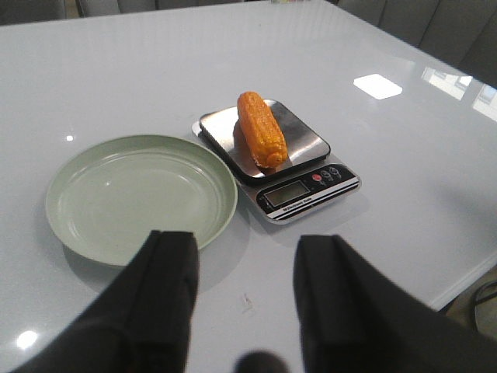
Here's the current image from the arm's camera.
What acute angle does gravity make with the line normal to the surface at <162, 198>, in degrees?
1 degree
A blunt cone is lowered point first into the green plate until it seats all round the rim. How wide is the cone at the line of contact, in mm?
182 mm
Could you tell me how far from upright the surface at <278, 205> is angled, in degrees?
88 degrees
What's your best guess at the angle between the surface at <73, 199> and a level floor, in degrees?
20 degrees
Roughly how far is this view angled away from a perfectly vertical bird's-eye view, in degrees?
46 degrees
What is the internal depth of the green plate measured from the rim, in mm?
22 mm
